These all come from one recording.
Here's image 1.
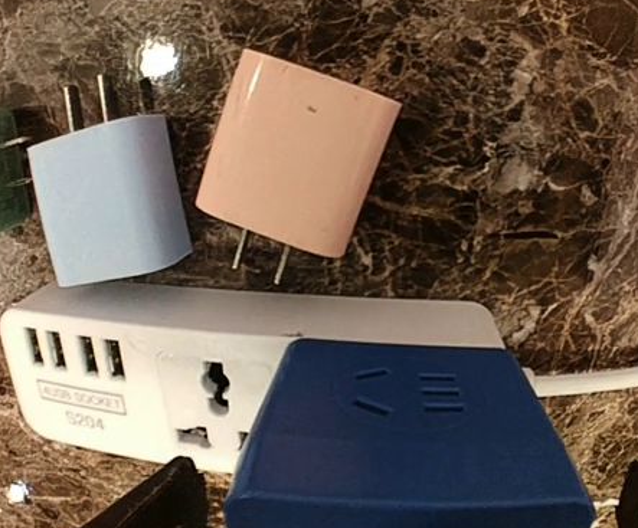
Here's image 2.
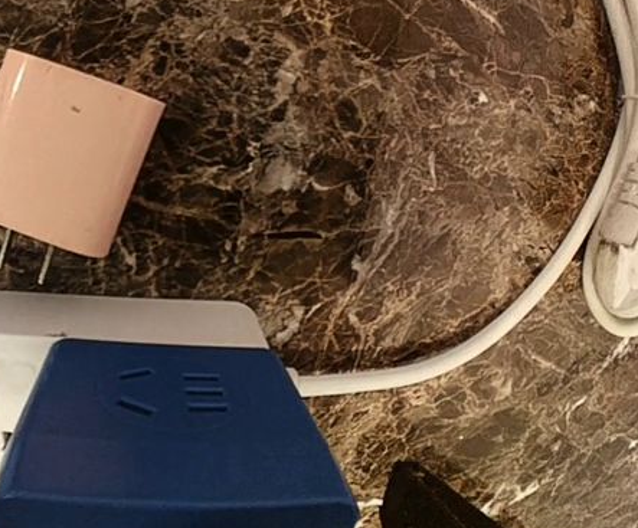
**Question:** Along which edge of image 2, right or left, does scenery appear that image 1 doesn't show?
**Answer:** Right.

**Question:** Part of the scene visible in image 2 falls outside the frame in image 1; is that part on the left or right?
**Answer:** Right.

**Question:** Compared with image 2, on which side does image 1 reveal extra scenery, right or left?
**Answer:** Left.

